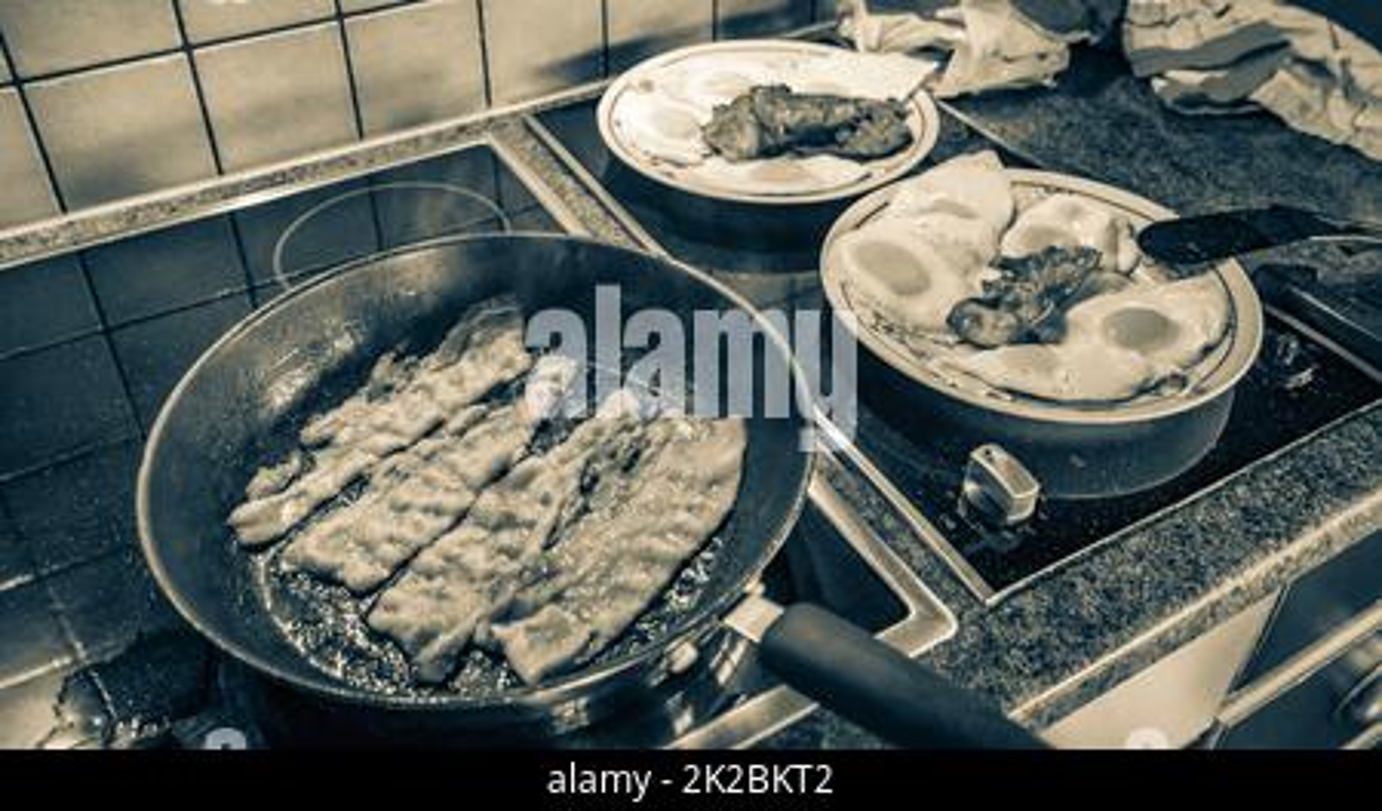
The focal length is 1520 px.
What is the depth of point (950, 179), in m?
0.964
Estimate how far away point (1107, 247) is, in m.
0.925
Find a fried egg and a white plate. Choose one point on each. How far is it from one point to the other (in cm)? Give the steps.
Fried egg: pixel (1113, 345), depth ≈ 85.7 cm
White plate: pixel (1036, 407), depth ≈ 80.8 cm
Offset across the image ≈ 6.4 cm
Depth offset = 85.7 − 80.8 = 4.9 cm
Distance = √(offset across the image² + depth offset²) = √(6.4² + 4.9²) = 8.1 cm
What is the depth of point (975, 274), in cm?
91.4
